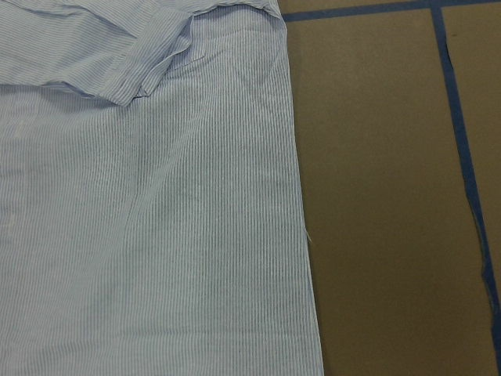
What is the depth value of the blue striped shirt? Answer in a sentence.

Judging by eye, the blue striped shirt is 12.2 inches from the camera.

